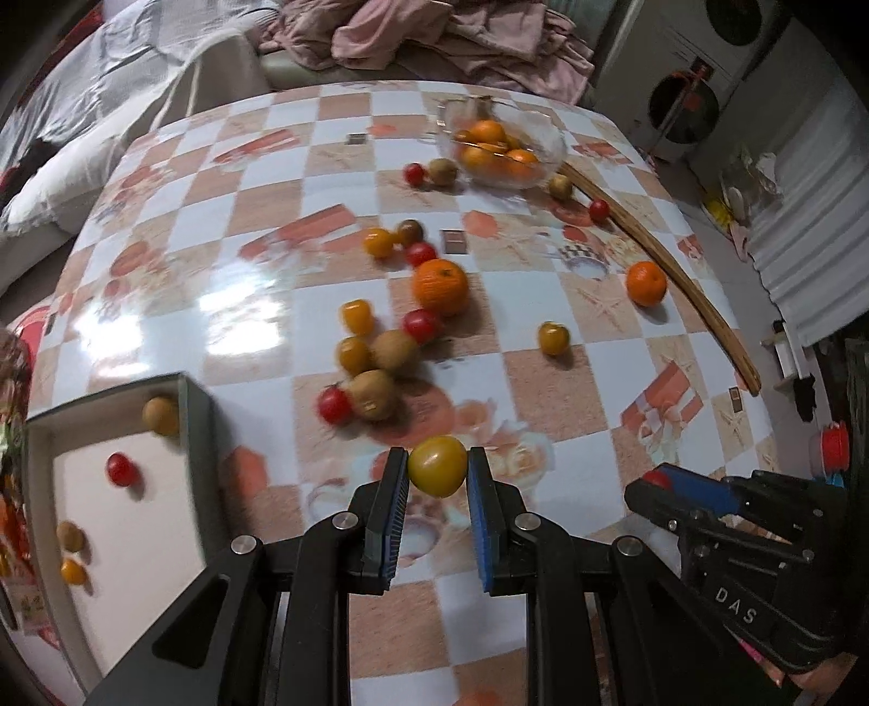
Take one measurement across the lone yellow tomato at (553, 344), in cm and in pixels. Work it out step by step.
Physical size: about 2.3 cm
Edges: (553, 322), (553, 358)
Size in the image = 358 - 322 = 36 px
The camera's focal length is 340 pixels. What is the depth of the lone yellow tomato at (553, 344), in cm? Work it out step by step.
Depth = focal length * physical size / size in the image = 340 * 2.3 / 36 = 21.7 cm
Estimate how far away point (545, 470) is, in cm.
18.9
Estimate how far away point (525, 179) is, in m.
0.25
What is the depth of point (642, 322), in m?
0.24
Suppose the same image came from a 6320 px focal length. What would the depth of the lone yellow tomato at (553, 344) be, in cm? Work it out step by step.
Depth = focal length * physical size / size in the image = 6320 * 2.3 / 36 = 403.8 cm
